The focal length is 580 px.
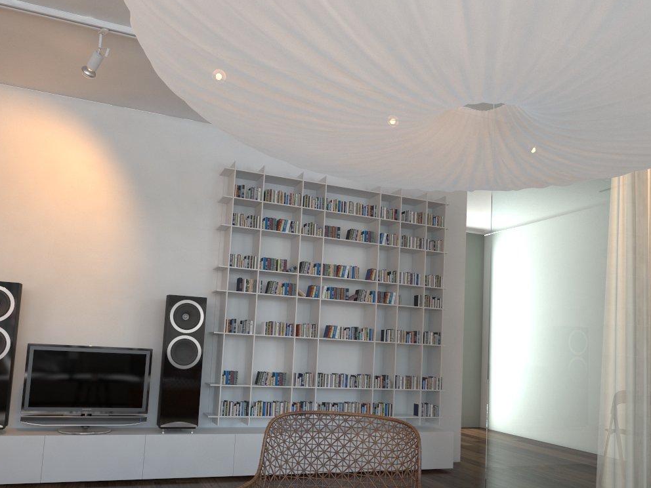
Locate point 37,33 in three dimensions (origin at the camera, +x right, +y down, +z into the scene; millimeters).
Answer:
(-1729, -1258, 3609)

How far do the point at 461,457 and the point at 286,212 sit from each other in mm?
2930

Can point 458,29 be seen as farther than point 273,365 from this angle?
No

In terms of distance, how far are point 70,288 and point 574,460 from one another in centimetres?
356

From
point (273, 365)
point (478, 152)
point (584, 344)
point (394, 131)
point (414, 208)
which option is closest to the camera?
point (394, 131)

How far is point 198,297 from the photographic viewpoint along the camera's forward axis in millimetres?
4305

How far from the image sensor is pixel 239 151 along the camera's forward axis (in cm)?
494

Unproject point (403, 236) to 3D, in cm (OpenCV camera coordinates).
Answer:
(70, -6, 518)

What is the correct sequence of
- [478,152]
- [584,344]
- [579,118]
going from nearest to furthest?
[579,118], [478,152], [584,344]

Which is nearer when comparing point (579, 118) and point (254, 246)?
point (579, 118)

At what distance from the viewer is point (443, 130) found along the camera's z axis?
4.33ft

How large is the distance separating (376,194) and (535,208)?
2.49 meters

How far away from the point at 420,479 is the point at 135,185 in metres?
3.29

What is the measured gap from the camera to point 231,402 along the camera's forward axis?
4.39 m

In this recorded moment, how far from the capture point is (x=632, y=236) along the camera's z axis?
2229 millimetres

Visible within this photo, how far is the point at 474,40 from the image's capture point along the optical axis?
0.88 metres

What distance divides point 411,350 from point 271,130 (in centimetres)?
419

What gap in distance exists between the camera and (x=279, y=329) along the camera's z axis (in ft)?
15.2

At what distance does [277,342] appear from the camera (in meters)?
4.81

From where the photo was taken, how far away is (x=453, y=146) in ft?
4.48

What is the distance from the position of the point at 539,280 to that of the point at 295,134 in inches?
69.9

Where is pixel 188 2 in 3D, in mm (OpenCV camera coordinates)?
(-217, -382, 956)

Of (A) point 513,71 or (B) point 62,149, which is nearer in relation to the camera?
(A) point 513,71
